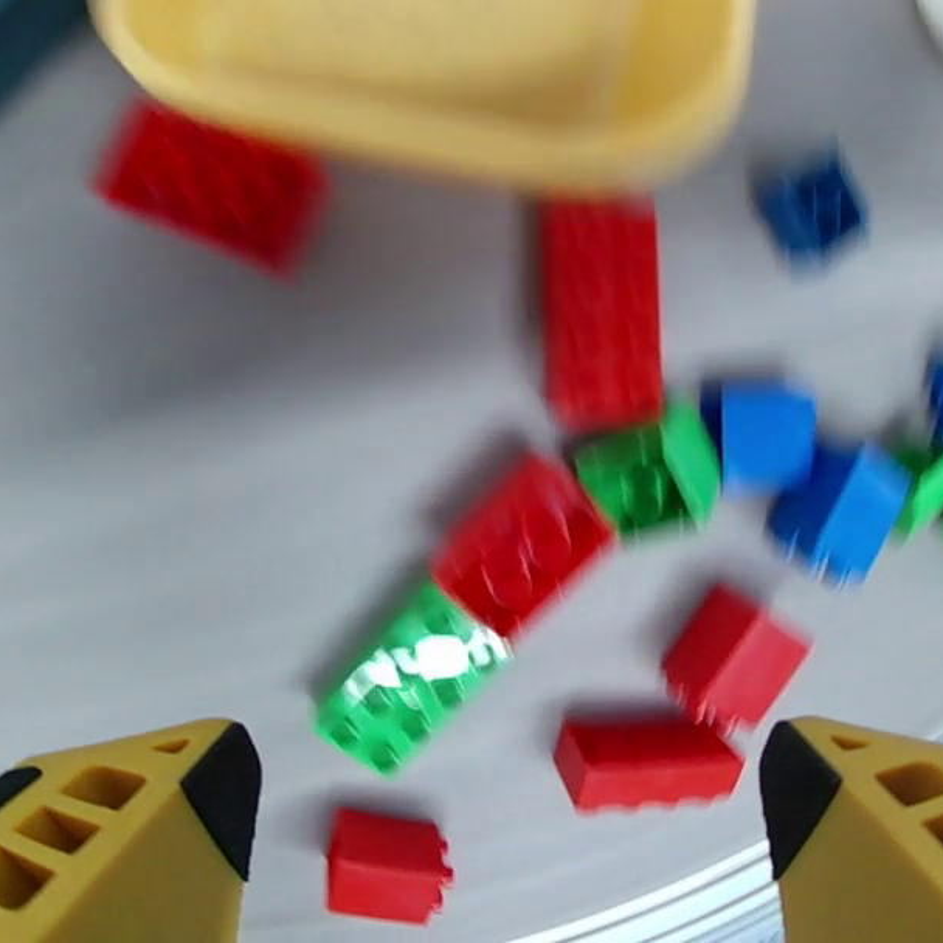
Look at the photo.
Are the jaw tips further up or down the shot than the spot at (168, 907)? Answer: up
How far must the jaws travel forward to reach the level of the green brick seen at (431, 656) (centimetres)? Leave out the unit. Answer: 8.1
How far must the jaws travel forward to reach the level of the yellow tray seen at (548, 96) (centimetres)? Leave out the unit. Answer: 15.5
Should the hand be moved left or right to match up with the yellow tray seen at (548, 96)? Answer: right
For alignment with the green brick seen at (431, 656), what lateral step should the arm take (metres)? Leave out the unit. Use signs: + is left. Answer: 0.019
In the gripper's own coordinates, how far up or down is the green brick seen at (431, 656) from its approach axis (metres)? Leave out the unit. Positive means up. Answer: -0.054
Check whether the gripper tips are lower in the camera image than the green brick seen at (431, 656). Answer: yes
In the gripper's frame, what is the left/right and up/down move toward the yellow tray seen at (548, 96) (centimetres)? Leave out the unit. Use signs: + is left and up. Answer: -1.7, 10.1
